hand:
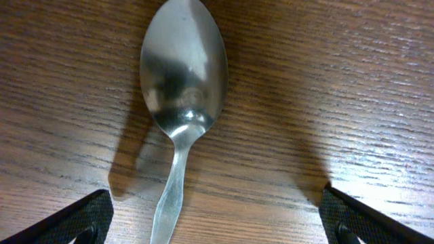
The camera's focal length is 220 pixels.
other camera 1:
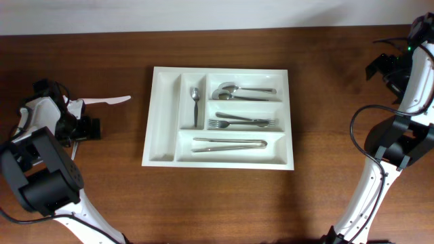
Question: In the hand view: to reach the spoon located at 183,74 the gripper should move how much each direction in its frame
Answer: 0 inches to the left, 2 inches up and 0 inches back.

